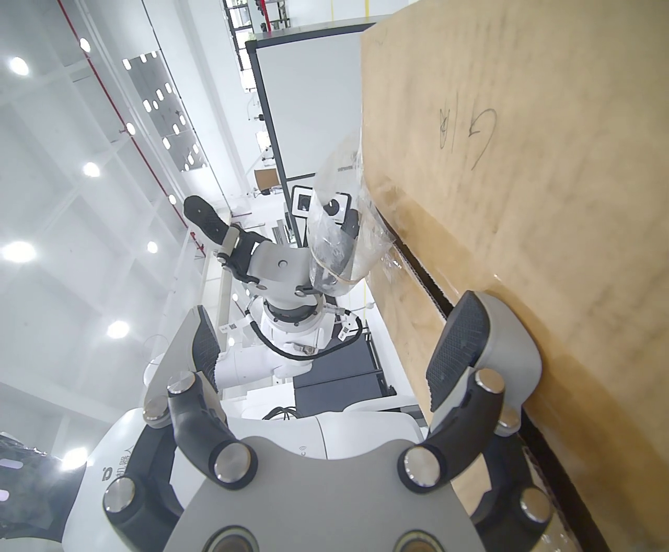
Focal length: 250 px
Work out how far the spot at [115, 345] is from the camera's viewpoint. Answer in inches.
Roughly 157.3 inches.

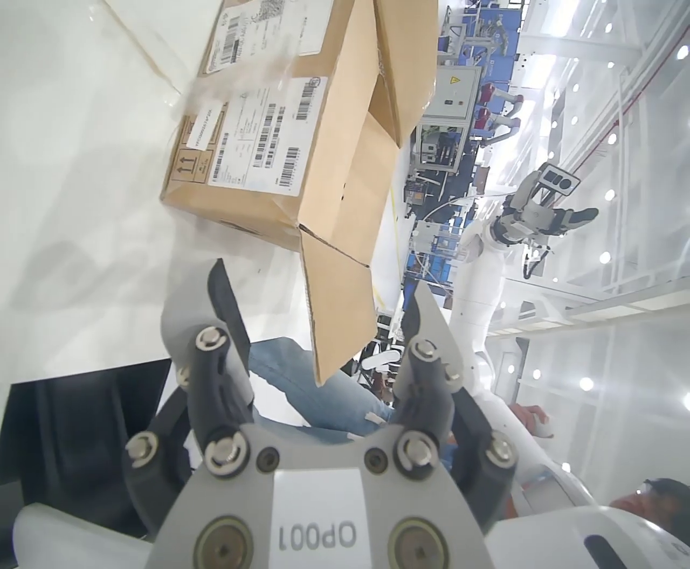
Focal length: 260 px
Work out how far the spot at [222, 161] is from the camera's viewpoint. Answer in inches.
Roughly 9.0 inches.

